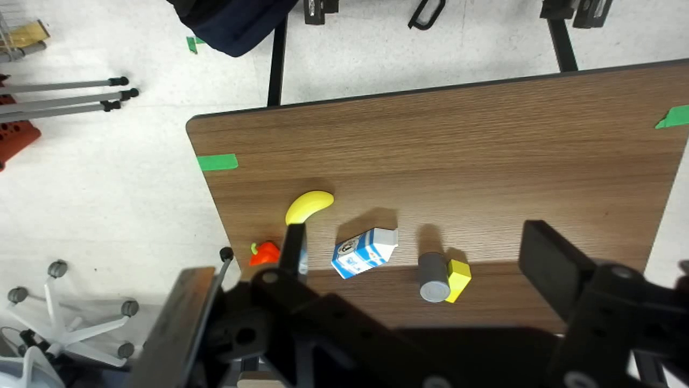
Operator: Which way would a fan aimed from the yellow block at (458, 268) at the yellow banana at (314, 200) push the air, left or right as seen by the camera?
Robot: left
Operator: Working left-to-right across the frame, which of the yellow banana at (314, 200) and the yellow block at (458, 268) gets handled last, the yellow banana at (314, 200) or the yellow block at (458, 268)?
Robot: the yellow block
